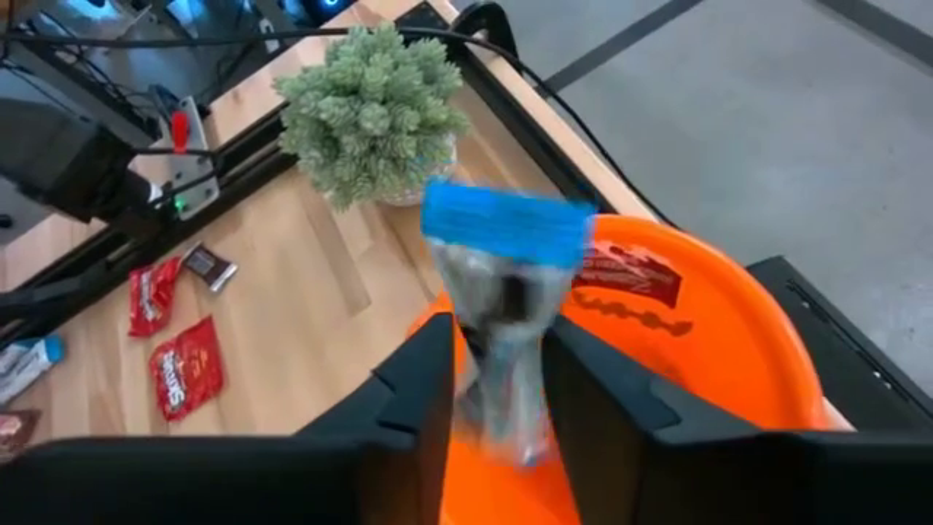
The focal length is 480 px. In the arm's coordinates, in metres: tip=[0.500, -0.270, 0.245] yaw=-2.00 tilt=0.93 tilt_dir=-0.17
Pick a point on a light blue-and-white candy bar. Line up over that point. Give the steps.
Light blue-and-white candy bar: at (500, 317)
Where the gripper would land: (509, 339)
Error right in the image ~ 0.002 m
Error up in the image ~ 0.000 m
Image right, in the arm's axes = (cos(yaw), sin(yaw)) = (cos(-2.00), sin(-2.00)) = (-0.416, -0.909)
Image up, in the arm's axes = (-sin(yaw), cos(yaw)) = (0.909, -0.416)
Move = error right * image right + error up * image up = 0.002 * (-0.416, -0.909) + 0.000 * (0.909, -0.416) = (-0.001, -0.002) m
New position = tip + move = (0.500, -0.270) + (-0.001, -0.002) = (0.499, -0.272) m
Distance to move = sqrt((-0.001)**2 + (-0.002)**2) = 0.002 m
Lined up to begin with (within 0.02 m)? 0.002 < 0.02, so yes
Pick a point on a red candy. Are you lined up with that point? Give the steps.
Red candy: at (187, 369)
Where the gripper would land: (509, 339)
Error right in the image ~ -0.357 m
Error up in the image ~ 0.092 m (measured in the arm's xy plane; from this camera angle, the point appears below the landing spot)
Image right, in the arm's axes = (cos(yaw), sin(yaw)) = (cos(-2.00), sin(-2.00)) = (-0.416, -0.909)
Image up, in the arm's axes = (-sin(yaw), cos(yaw)) = (0.909, -0.416)
Move = error right * image right + error up * image up = -0.357 * (-0.416, -0.909) + 0.092 * (0.909, -0.416) = (0.232, 0.286) m
New position = tip + move = (0.500, -0.270) + (0.232, 0.286) = (0.732, 0.016) m
Distance to move = sqrt(0.232**2 + 0.286**2) = 0.368 m
Lined up (within 0.02 m)? 0.368 >= 0.02, so no
